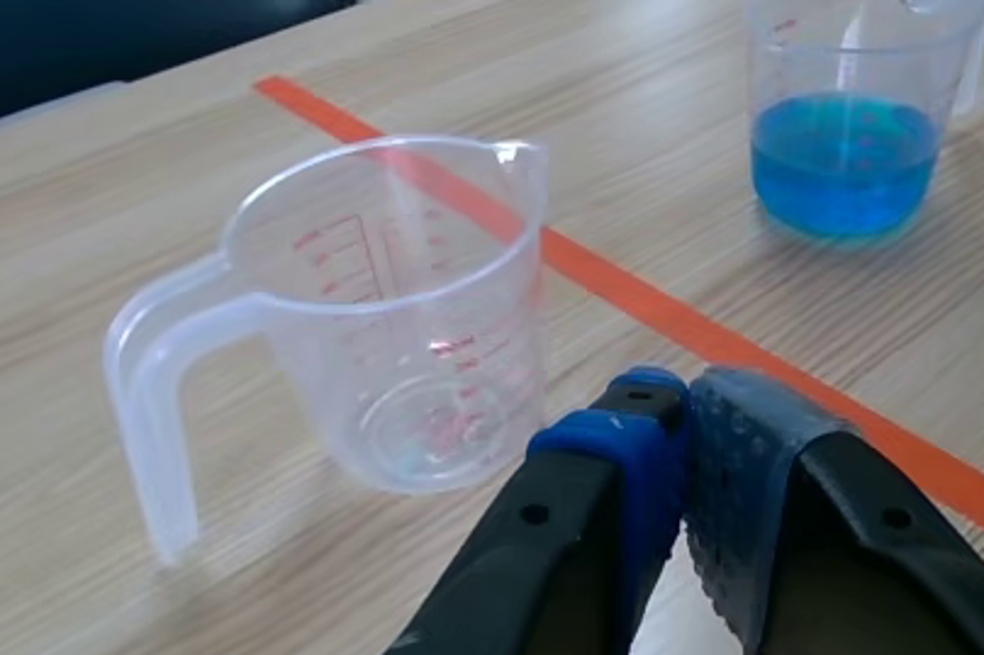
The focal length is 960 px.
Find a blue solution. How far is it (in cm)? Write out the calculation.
Location: (843, 164)
Edges: (753, 165), (934, 165)
Apparent size = 934 − 753 = 181 px
Physical size ≈ 7.2 cm
Depth = focal length × physical size ÷ apparent size = 960 × 7.2 ÷ 181 = 38.2 cm
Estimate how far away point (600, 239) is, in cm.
41.7
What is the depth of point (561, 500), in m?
0.091
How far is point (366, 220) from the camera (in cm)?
31.0
